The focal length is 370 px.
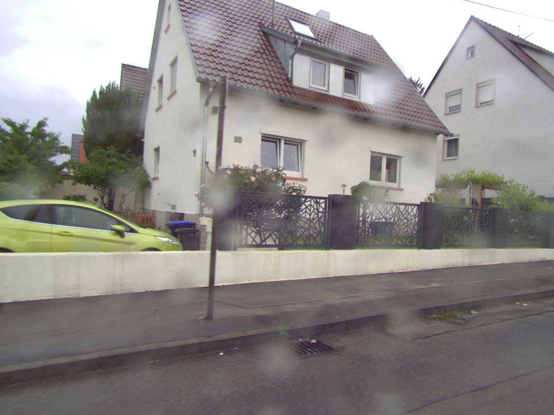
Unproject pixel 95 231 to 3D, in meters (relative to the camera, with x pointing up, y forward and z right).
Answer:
(-0.44, 6.85, -3.41)

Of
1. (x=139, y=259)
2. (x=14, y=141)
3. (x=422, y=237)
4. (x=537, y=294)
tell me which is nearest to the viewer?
(x=139, y=259)

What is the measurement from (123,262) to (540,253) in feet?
39.4

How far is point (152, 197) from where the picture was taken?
15.1 meters

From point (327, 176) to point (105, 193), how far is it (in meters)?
12.6

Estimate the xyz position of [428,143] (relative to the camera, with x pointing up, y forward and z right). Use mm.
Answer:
(2501, 15064, 6149)

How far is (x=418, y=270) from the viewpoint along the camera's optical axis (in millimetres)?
8674

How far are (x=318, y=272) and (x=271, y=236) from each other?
3.87ft

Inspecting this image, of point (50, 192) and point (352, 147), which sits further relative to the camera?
point (50, 192)

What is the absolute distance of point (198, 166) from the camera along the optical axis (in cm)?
1024

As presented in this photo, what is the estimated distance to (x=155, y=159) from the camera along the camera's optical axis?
15.5 meters

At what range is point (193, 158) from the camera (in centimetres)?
1020

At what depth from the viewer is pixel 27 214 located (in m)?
6.15

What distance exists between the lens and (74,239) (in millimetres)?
6663

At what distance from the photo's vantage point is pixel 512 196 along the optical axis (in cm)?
1378

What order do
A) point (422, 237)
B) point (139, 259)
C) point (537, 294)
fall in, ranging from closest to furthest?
point (139, 259)
point (537, 294)
point (422, 237)

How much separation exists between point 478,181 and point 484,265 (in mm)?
9046

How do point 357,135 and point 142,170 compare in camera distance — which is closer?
point 357,135

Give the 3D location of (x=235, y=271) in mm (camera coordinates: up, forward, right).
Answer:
(-1092, 6492, -740)

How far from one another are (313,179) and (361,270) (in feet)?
15.9

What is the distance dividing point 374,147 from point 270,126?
14.2 feet

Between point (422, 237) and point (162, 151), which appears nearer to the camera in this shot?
point (422, 237)

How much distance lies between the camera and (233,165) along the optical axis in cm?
870
